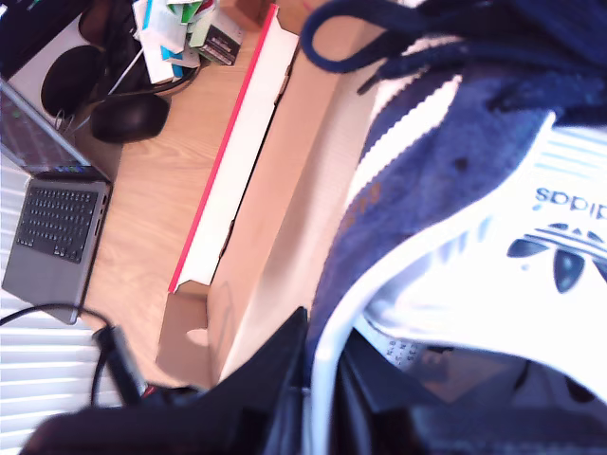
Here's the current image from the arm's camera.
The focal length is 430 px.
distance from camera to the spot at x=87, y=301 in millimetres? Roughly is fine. 664
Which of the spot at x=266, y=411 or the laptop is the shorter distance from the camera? spot at x=266, y=411
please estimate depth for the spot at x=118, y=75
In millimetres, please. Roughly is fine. 693
